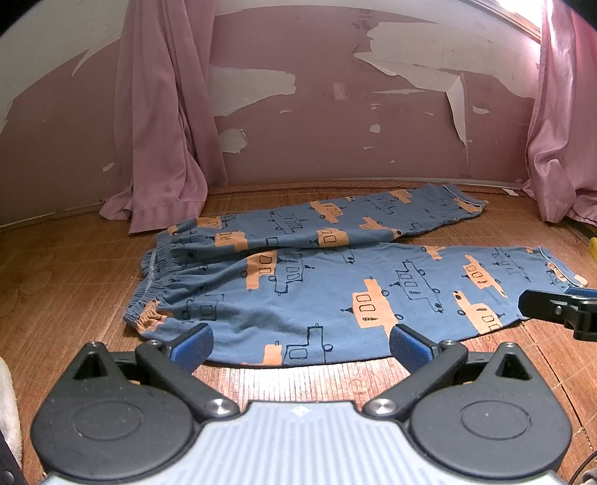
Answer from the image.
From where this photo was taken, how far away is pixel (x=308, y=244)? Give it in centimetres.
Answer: About 36.4 cm
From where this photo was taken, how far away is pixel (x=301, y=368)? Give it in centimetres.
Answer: About 21.5 cm
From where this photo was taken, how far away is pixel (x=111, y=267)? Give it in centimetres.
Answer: About 33.1 cm
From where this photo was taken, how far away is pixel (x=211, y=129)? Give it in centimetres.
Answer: About 60.3 cm
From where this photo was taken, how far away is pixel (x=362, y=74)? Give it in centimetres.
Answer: About 60.0 cm
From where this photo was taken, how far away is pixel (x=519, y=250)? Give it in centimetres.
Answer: About 37.3 cm
